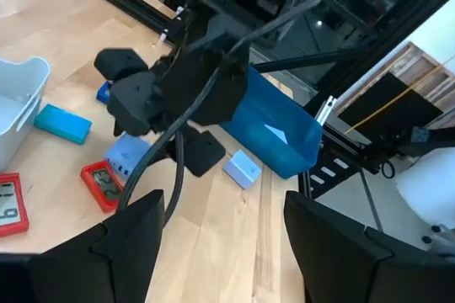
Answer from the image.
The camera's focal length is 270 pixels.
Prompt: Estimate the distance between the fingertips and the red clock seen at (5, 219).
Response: ~25.2 centimeters

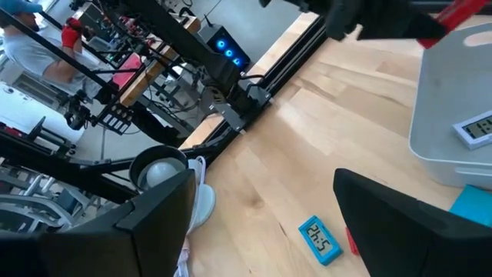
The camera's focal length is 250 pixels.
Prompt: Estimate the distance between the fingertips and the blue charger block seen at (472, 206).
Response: ~29.8 centimeters

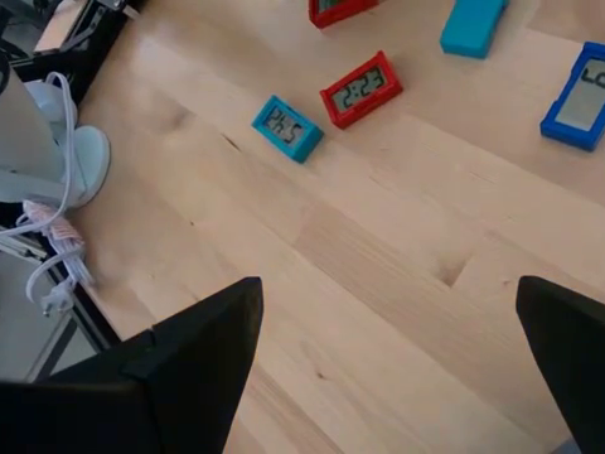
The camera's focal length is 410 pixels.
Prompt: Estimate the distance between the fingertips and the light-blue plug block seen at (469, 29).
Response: ~25.8 centimeters

